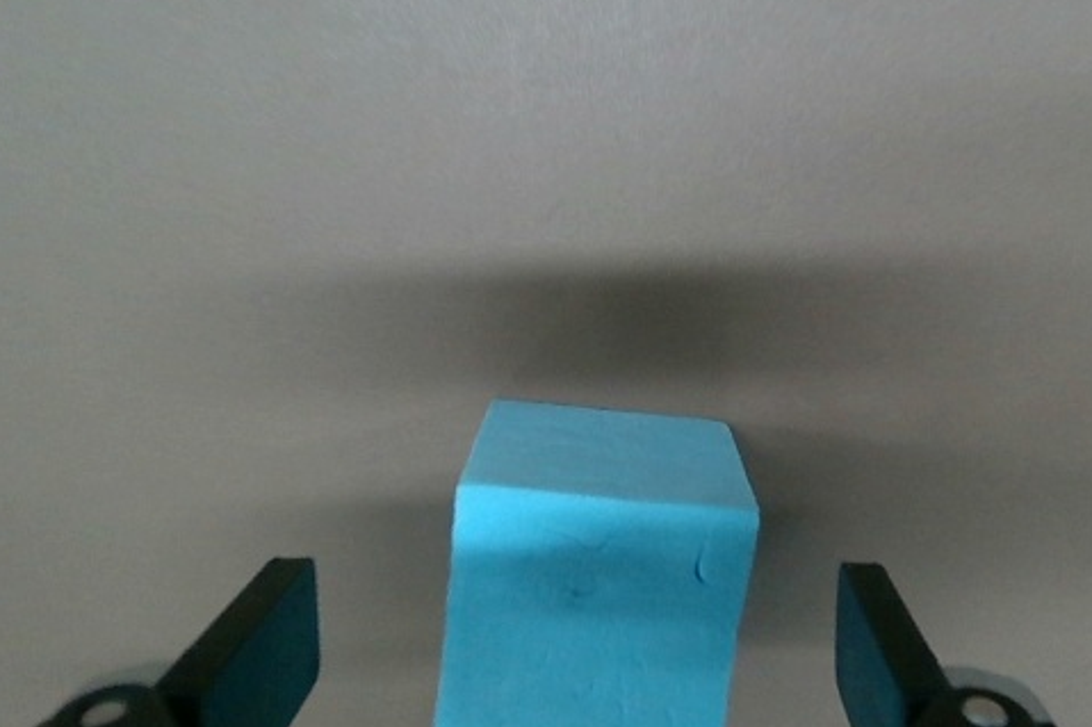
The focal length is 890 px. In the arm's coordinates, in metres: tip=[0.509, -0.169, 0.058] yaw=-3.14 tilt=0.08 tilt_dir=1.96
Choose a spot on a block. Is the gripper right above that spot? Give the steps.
Block: pixel (607, 525)
Spot straight below the gripper: (582, 555)
Gap right in the picture ≈ 0.006 m
Gap up in the picture ≈ 0.006 m
Picture right, in the arm's axes = (cos(yaw), sin(yaw)) = (cos(-3.14), sin(-3.14)) = (-1.000, -0.002)
Picture up, in the arm's axes = (-sin(yaw), cos(yaw)) = (0.002, -1.000)
Move = gap right * picture right + gap up * picture up = 0.006 * (-1.000, -0.002) + 0.006 * (0.002, -1.000) = (-0.006, -0.006) m
New position = tip + move = (0.509, -0.169) + (-0.006, -0.006) = (0.503, -0.175) m
Length of the move = sqrt((-0.006)^2 + (-0.006)^2) = 0.008 m
Lined up (within 0.02 m)? 0.008 < 0.02, so yes
